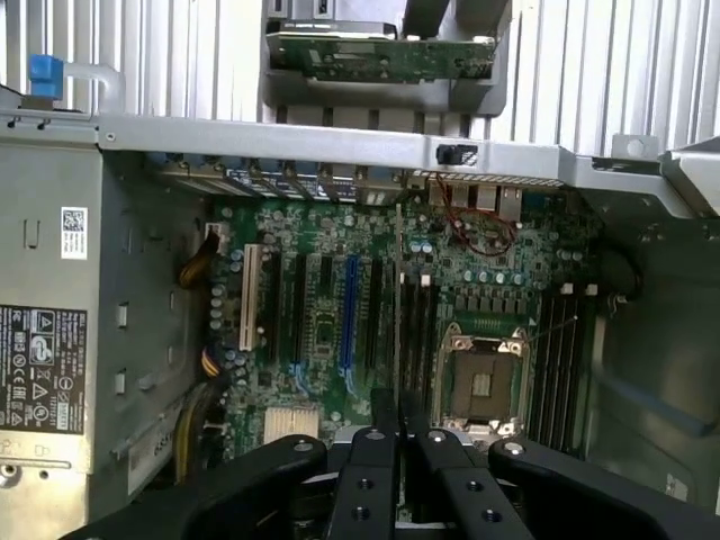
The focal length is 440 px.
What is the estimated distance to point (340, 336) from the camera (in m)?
0.371

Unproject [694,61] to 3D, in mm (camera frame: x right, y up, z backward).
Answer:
(291, 186, -380)

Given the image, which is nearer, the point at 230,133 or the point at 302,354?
the point at 230,133

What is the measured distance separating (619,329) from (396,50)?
0.884ft

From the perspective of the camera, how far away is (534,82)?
380 millimetres

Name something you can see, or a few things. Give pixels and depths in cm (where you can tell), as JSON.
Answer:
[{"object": "cpu socket", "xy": [484, 383], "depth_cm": 37.3}, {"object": "ram", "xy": [398, 304]}]

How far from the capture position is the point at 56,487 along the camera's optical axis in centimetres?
22.7

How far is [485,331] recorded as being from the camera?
0.370 meters

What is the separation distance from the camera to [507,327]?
37.1 centimetres

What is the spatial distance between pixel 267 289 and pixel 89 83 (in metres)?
0.233

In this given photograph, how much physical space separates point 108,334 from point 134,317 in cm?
2.7

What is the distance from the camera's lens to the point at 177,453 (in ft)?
0.966

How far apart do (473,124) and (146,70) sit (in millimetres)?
283

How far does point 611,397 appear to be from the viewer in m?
0.349

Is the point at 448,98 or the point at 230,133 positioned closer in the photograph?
the point at 230,133

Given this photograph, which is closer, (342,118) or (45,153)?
(45,153)

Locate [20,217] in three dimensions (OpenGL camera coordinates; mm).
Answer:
(-167, 28, -216)

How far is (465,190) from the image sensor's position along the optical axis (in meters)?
0.347
